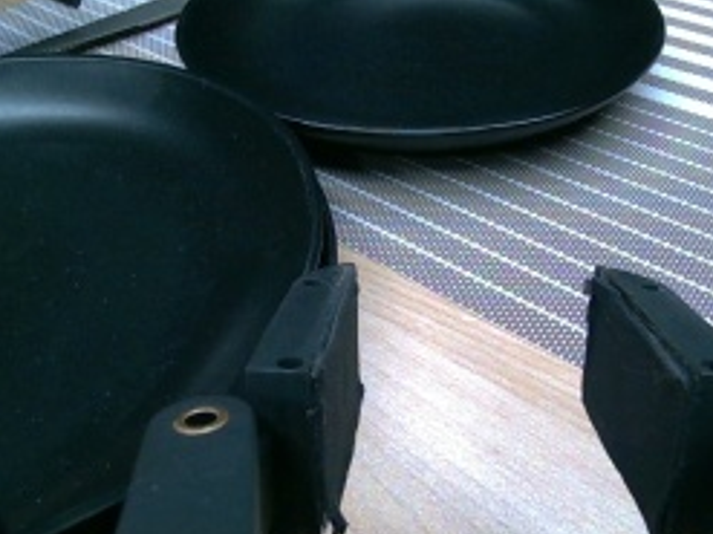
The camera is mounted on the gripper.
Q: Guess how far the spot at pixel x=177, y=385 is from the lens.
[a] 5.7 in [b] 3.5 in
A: [a] 5.7 in
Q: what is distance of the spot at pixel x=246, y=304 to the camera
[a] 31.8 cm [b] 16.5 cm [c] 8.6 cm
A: [b] 16.5 cm
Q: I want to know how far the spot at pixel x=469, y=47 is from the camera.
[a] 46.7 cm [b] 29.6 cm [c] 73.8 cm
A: [b] 29.6 cm
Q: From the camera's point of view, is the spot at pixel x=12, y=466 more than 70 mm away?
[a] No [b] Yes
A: [b] Yes
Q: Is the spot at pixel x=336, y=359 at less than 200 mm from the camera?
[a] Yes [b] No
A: [a] Yes
